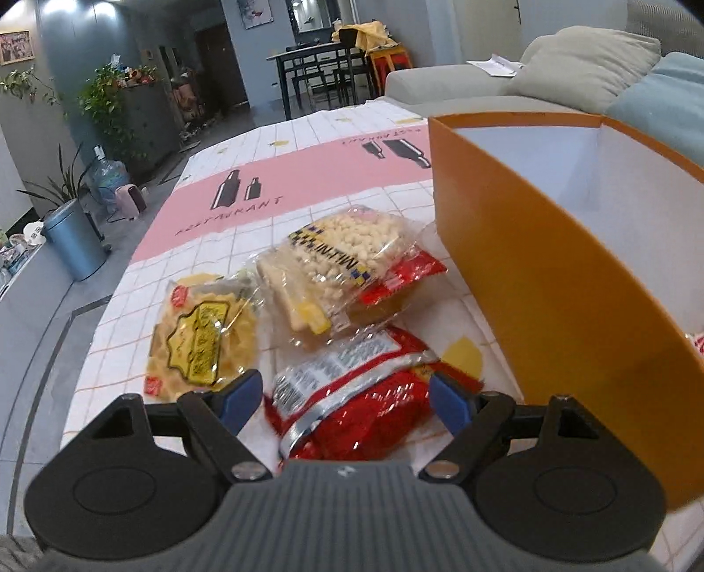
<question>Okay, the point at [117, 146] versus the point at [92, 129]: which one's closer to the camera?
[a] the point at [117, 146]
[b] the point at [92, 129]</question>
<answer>b</answer>
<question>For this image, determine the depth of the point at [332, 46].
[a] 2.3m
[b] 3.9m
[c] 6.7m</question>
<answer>a</answer>
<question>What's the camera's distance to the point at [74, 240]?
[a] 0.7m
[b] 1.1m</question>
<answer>b</answer>
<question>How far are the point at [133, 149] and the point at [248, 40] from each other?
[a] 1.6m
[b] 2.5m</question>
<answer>b</answer>
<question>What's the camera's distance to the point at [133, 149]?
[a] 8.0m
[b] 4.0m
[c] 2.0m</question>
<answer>c</answer>
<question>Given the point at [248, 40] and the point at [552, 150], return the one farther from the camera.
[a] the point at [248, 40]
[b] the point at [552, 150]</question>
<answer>a</answer>
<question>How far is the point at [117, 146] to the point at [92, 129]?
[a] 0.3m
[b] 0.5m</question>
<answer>a</answer>
